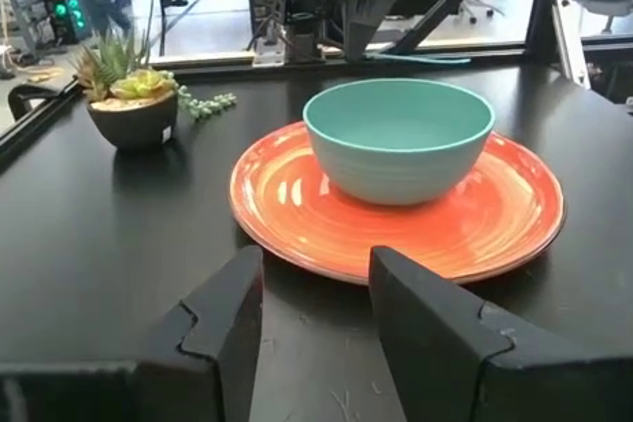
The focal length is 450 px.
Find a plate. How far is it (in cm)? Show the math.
Position in the image: (481, 237)
Edge pixels: (228, 197), (561, 217)
Apparent size = √((561 - 228)² + (217 - 197)²) = 334 px
Real size ≈ 24.3 cm
Distance = focal length × real size / apparent size = 450 × 24.3 / 334 = 32.7 cm
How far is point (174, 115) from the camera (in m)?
0.514
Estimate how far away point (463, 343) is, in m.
0.063
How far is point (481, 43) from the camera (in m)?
0.735
